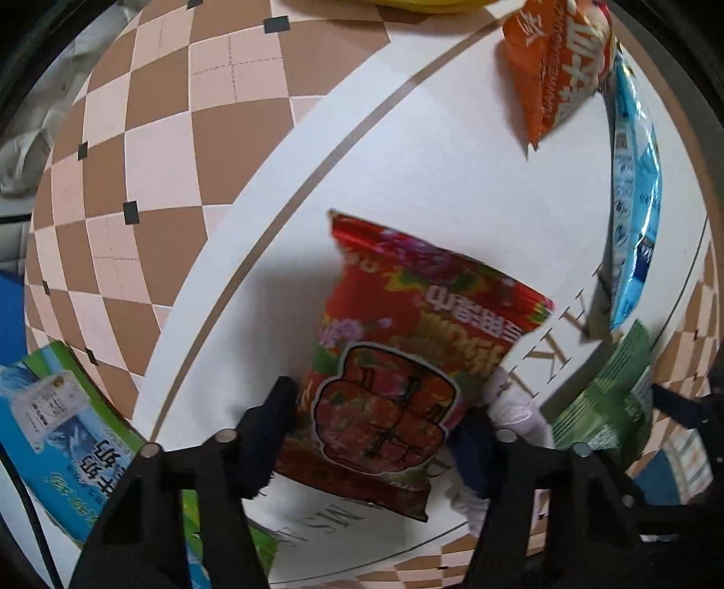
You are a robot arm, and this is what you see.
Operator: dist the spot at pixel (235,210) to the red snack bag at (407,362)? Answer in centimetres. Use a full sentence.
Robot: Measured in 3D, the distance from the spot at pixel (235,210) to the red snack bag at (407,362) is 7.8 centimetres.
Operator: How far is the red snack bag at (407,362) from where the picture was taken? Answer in centimetres. Use a full sentence.
Robot: From the viewpoint of this photo, the red snack bag at (407,362) is 7.9 centimetres away.
Operator: How far is it from the spot at pixel (225,316) over to the spot at pixel (376,184)? Answer in centimetres. Use a full sentence.
Robot: The 3D distance between the spot at pixel (225,316) and the spot at pixel (376,184) comes to 7.5 centimetres.
Operator: How far back from the spot at pixel (502,343) is the spot at pixel (225,316) along the optical axis? Answer in centimetres. Use a full sentence.
Robot: The extra depth of the spot at pixel (225,316) over the spot at pixel (502,343) is 2.4 centimetres.
Operator: From this vantage point, how far off is the spot at pixel (575,348)? Answer in centimetres. Use a full sentence.
Robot: Along the camera's viewing axis, the spot at pixel (575,348) is 10.0 centimetres out.
Operator: What's the z-distance of the spot at pixel (543,347) from the camera? Answer in centimetres. Use a full sentence.
Robot: In camera coordinates, the spot at pixel (543,347) has a depth of 10.0 centimetres.
Operator: How far is the spot at pixel (516,309) from where the picture was taken? Answer in centimetres. Use a full sentence.
Robot: The distance from the camera to the spot at pixel (516,309) comes out to 7.4 centimetres.
